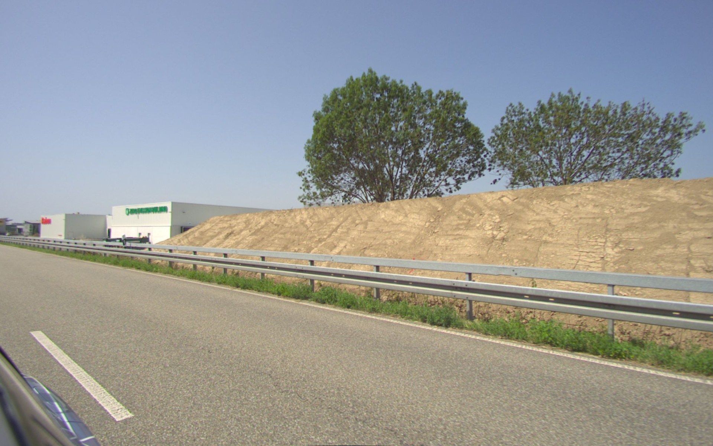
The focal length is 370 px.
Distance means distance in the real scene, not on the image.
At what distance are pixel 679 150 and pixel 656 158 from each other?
1.09m

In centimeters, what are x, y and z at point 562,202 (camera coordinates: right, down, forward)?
(535, -48, 939)

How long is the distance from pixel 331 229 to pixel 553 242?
7.44 meters

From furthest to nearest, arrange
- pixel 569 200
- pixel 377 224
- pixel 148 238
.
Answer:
pixel 148 238 → pixel 377 224 → pixel 569 200

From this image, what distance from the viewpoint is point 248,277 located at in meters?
12.5

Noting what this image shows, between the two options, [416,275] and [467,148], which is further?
[467,148]

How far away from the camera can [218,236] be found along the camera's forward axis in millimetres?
18020

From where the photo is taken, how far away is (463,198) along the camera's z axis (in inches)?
461

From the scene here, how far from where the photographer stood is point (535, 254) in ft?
26.7

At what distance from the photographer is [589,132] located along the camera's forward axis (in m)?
19.3

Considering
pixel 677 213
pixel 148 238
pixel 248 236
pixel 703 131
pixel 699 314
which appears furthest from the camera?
pixel 148 238

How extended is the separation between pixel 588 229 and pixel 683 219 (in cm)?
159

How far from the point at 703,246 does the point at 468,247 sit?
14.0 feet

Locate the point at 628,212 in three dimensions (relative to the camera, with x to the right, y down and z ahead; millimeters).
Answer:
(6087, -188, 8119)

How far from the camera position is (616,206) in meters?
8.46

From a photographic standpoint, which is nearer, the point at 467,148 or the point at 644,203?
the point at 644,203

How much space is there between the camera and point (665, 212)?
7685 millimetres

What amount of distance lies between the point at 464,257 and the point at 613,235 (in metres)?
3.04

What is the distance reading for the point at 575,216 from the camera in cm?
872

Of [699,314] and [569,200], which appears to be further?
[569,200]

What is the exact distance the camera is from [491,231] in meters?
9.42

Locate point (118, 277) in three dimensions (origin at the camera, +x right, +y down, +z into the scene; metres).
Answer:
(-7.58, 1.76, 12.08)

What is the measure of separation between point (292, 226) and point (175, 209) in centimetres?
5712
